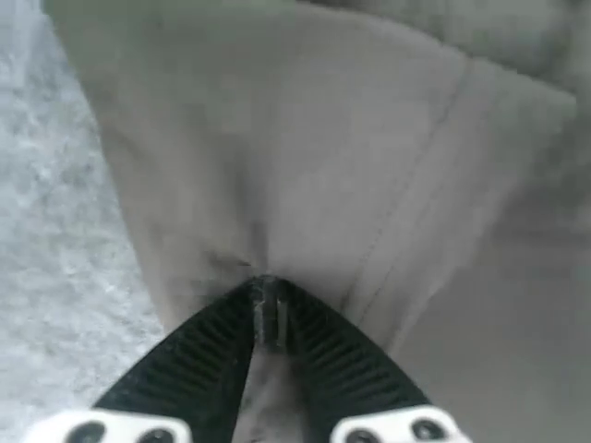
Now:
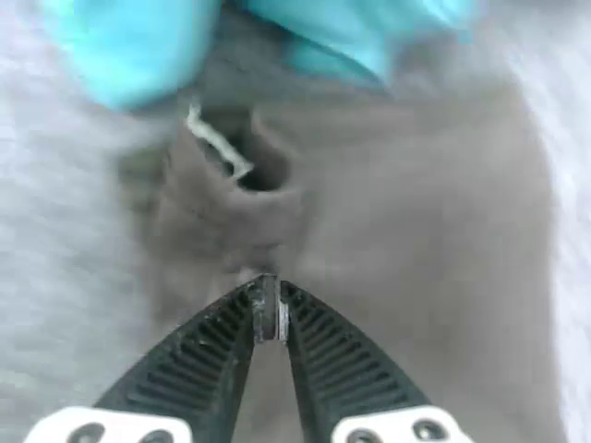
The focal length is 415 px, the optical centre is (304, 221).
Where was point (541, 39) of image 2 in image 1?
out of view
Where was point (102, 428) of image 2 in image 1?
on the gripper
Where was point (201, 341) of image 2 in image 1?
on the gripper
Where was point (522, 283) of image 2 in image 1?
out of view
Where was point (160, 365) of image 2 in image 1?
on the gripper
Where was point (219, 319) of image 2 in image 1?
on the gripper
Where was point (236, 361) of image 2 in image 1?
on the gripper
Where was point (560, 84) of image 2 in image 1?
out of view
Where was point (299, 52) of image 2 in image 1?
out of view
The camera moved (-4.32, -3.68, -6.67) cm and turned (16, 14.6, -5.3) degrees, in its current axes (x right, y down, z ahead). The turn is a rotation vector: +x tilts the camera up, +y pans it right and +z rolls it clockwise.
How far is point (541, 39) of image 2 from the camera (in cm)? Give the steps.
In image 1: out of view, so can't triangulate
Estimated depth ≈ 16.2 cm
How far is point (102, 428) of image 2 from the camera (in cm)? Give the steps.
In image 1: it moves with the camera, so can't triangulate
Estimated depth ≈ 7.0 cm
